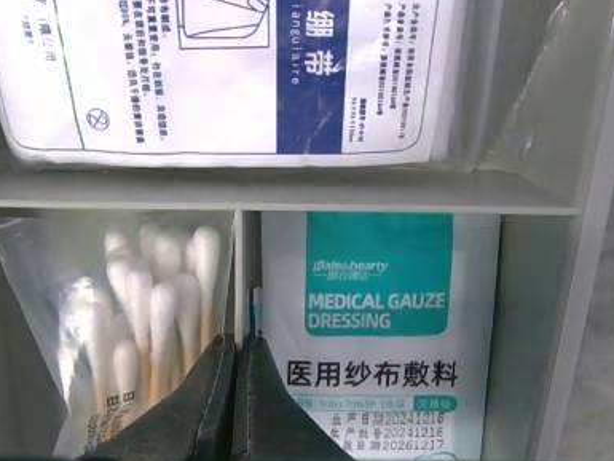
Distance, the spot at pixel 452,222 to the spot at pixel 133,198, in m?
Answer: Around 0.07 meters.
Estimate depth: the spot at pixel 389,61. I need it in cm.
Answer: Somewhere near 12 centimeters.
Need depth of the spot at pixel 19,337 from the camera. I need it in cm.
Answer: It's roughly 15 centimeters from the lens.
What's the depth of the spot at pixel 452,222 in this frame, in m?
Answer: Looks like 0.15 meters.
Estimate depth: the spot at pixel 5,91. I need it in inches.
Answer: 5 inches.
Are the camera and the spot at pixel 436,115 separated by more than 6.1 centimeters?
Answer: yes
